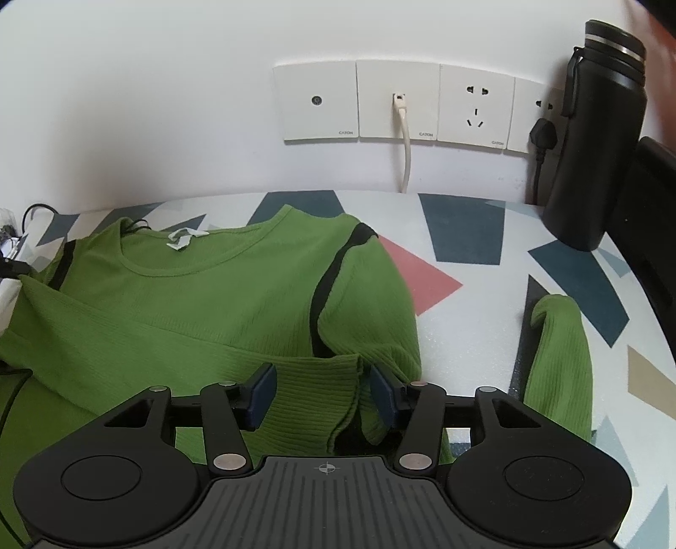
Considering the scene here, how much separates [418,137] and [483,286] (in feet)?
0.585

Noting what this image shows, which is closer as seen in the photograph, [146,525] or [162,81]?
[146,525]

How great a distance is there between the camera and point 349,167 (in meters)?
0.342

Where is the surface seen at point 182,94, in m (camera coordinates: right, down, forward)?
(-0.165, -0.234, 0.291)

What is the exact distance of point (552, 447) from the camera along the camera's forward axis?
0.049 m

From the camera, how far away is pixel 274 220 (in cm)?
29.2

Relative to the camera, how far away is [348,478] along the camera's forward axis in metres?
0.051

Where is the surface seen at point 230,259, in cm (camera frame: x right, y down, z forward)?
(-8.3, -3.1, 27.5)

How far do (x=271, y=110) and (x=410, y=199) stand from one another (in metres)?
0.184

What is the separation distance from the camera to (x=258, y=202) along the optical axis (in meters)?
0.351

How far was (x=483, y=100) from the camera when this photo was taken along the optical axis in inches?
10.01

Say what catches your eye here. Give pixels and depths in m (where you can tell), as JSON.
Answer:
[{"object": "black bottle", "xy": [596, 139]}, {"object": "patterned tablecloth", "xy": [465, 227], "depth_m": 0.290}]

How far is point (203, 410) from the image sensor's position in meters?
0.076

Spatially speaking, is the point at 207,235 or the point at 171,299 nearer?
the point at 171,299

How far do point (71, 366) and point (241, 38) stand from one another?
0.346 meters

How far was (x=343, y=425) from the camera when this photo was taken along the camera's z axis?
13.8 centimetres

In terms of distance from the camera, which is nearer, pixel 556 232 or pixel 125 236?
pixel 556 232

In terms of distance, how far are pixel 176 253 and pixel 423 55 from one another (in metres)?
0.323
